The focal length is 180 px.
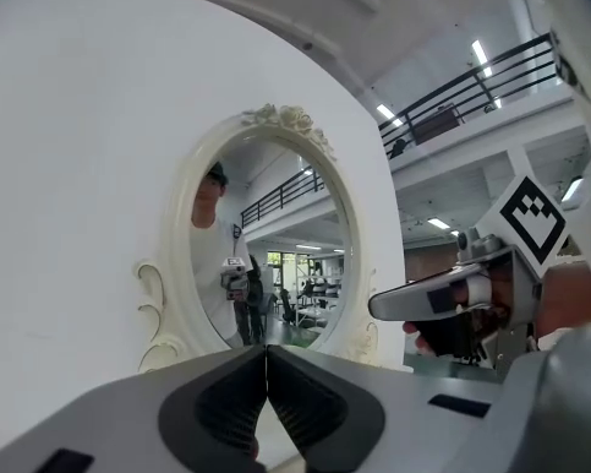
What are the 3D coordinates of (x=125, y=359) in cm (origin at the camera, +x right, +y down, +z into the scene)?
(-26.2, 19.1, 17.8)

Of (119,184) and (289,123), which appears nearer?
(119,184)

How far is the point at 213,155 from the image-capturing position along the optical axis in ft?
1.056

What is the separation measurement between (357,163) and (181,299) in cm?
72.0

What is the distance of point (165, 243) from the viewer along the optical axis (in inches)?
9.74

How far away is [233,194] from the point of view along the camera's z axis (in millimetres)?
378

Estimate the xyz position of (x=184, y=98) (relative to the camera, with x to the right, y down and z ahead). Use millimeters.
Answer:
(-232, -313, 315)

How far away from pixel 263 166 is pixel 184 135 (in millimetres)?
196

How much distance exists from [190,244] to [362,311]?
0.492 m

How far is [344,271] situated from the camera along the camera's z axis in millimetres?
542

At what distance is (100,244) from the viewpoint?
19.5cm

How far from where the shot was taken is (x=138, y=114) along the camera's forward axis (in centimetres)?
25.2

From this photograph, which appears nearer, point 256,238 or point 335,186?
point 256,238

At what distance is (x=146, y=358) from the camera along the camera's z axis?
0.195 meters

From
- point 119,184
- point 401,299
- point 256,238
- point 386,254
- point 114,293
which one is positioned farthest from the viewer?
point 386,254

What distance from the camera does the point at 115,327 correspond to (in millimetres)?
183

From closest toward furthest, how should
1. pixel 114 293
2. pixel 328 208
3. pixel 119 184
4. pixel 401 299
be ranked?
1. pixel 401 299
2. pixel 114 293
3. pixel 119 184
4. pixel 328 208

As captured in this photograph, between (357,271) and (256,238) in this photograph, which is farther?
(357,271)

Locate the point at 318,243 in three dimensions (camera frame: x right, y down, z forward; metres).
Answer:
(0.065, 0.019, 0.519)

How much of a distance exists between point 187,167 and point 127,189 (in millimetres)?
111

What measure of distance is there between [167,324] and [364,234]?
0.557m

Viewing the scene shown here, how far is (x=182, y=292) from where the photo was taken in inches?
9.75

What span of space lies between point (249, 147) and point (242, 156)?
0.029 meters
